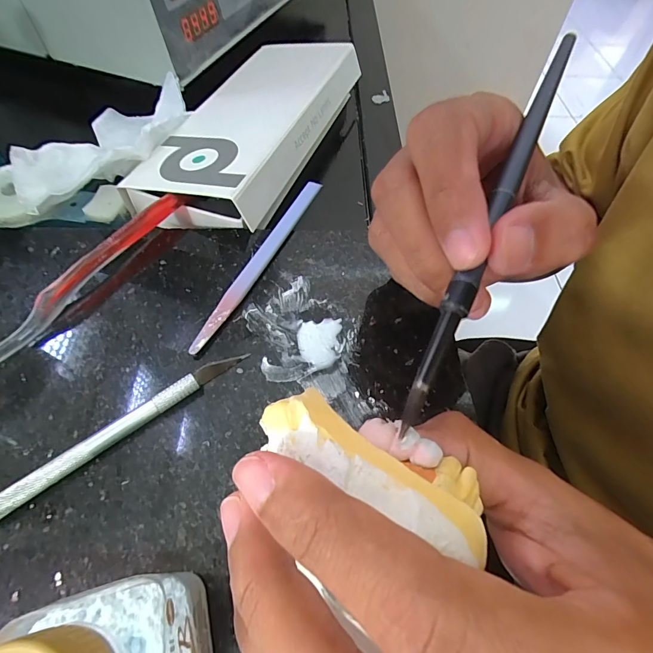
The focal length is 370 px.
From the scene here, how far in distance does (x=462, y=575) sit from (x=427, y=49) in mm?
954

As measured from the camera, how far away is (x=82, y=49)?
0.29m

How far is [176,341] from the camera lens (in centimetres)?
18.5

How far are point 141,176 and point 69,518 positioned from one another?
18.9 centimetres

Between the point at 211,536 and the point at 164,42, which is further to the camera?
the point at 164,42

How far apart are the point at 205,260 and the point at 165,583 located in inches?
6.03

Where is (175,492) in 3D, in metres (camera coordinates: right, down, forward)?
(-0.060, 0.066, 0.148)

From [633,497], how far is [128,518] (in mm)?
287

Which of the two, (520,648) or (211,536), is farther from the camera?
(211,536)

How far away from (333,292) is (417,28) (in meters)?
0.78

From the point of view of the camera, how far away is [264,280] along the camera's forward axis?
206 mm

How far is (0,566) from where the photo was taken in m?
0.13

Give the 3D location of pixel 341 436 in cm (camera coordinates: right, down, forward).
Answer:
(0.4, 2.7, 9.1)

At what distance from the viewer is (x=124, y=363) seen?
0.18 meters

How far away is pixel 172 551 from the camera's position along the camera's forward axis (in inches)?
5.42

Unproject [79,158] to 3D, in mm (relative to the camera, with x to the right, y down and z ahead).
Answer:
(-167, -114, 253)

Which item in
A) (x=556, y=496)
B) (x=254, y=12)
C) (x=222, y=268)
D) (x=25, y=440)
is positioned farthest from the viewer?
(x=254, y=12)

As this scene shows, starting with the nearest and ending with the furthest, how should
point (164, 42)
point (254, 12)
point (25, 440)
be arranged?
point (25, 440) → point (164, 42) → point (254, 12)

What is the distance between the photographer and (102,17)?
0.819 feet

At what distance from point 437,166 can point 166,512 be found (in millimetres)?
156

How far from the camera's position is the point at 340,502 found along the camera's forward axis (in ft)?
0.24

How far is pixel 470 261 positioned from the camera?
0.11m
